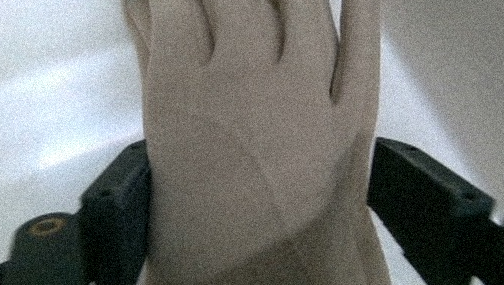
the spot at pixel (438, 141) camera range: 16.5 centimeters
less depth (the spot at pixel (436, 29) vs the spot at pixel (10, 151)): the spot at pixel (10, 151)
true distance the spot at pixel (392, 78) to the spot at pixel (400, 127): 2.7 centimeters
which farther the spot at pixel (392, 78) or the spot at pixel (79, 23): the spot at pixel (392, 78)
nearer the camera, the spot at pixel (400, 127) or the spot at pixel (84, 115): the spot at pixel (84, 115)
